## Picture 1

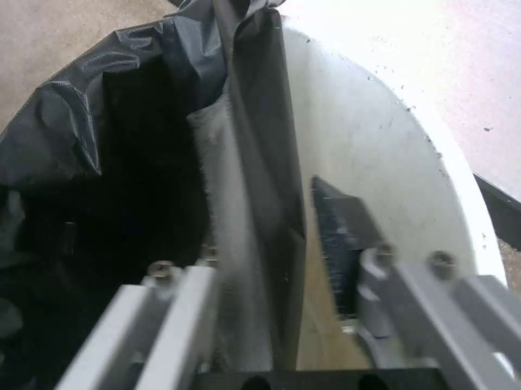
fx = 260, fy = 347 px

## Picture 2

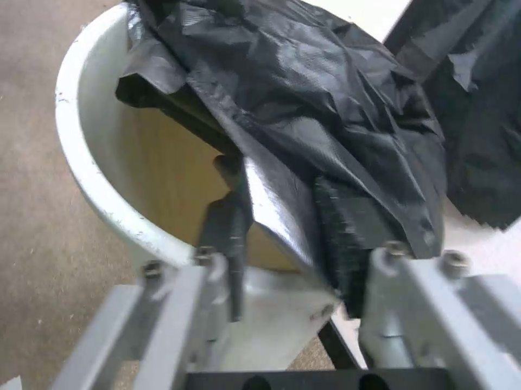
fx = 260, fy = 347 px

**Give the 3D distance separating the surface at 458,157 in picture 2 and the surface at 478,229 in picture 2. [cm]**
10

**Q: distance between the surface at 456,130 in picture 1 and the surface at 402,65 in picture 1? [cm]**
10

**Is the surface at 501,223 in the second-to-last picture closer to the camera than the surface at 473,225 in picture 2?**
yep

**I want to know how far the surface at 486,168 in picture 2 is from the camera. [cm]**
39

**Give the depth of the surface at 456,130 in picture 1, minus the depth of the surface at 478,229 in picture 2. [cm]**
-7

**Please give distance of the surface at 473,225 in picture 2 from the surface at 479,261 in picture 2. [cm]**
5

